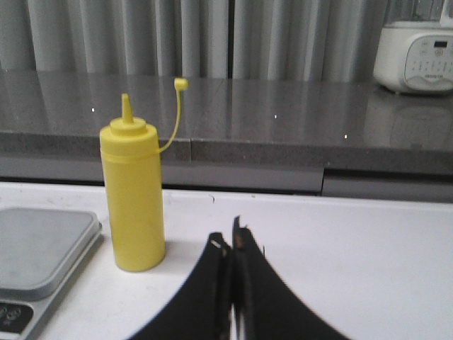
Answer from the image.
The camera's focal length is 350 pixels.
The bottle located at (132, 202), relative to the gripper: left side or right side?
The bottle located at (132, 202)? left.
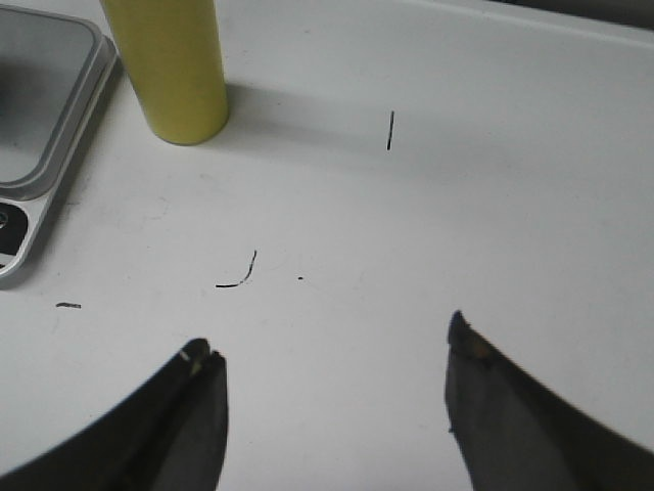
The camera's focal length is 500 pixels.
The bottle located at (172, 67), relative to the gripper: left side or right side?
The bottle located at (172, 67)? left.
